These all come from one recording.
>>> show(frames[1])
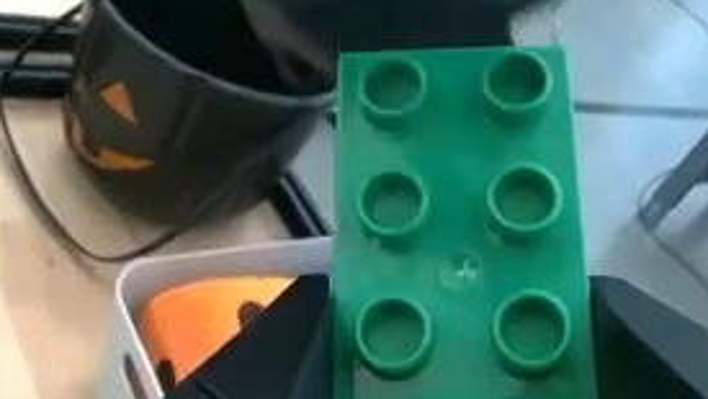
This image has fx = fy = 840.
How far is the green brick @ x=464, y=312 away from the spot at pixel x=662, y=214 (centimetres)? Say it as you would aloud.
two hundred ninety-two centimetres
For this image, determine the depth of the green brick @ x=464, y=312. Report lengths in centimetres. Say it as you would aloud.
ten centimetres
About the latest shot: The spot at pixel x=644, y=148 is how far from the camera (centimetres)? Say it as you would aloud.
three hundred twenty-three centimetres
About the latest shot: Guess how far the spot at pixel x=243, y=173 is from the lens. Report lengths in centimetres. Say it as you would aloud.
fifty-one centimetres
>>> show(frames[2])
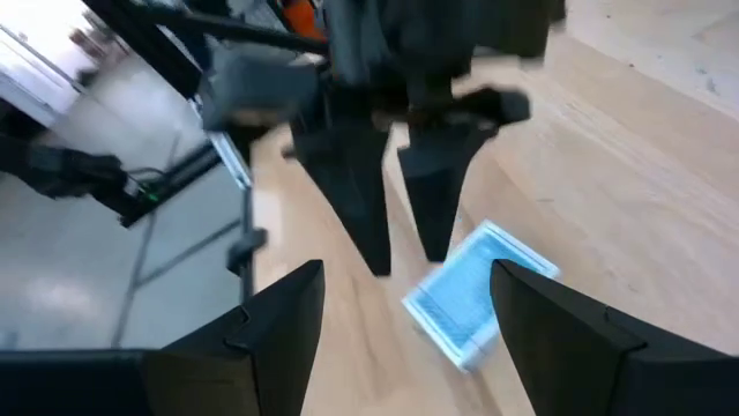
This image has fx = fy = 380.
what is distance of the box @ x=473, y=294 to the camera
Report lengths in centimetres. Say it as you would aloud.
twenty-six centimetres
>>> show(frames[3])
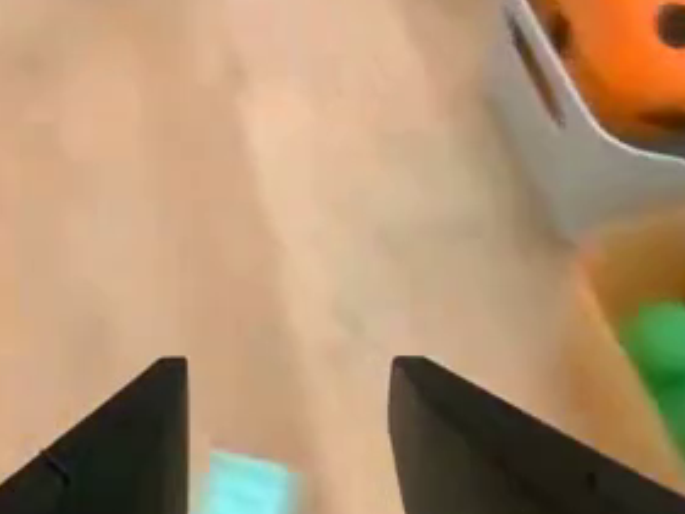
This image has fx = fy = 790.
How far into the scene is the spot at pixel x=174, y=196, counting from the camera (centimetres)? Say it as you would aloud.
thirty-six centimetres
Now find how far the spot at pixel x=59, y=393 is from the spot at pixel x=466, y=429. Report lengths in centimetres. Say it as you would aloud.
twenty-six centimetres
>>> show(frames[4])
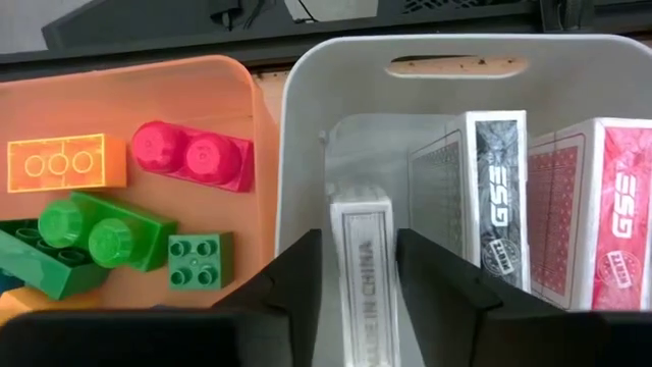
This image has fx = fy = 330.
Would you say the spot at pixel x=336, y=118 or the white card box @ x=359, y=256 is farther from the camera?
the spot at pixel x=336, y=118
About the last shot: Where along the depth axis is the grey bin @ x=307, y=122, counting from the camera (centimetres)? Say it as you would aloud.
fifteen centimetres
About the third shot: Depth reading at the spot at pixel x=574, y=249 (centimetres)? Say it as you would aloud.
thirty-five centimetres
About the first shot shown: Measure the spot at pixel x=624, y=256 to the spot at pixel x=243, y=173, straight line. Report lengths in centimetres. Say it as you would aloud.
two hundred twenty-four centimetres
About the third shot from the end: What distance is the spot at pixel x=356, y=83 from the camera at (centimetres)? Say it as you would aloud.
seventeen centimetres
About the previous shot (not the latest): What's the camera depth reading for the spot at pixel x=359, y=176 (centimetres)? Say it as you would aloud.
thirty-seven centimetres
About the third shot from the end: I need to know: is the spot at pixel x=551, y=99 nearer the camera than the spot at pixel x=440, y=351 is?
no
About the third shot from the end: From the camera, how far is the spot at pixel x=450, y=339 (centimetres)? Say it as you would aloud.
twenty-four centimetres
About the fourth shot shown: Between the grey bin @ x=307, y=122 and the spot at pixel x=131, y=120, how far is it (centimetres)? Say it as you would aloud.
thirteen centimetres
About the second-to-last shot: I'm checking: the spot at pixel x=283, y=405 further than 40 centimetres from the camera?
no
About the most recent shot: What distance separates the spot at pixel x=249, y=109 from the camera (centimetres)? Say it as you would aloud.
twenty centimetres
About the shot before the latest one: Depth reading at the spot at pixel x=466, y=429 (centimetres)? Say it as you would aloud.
eight centimetres
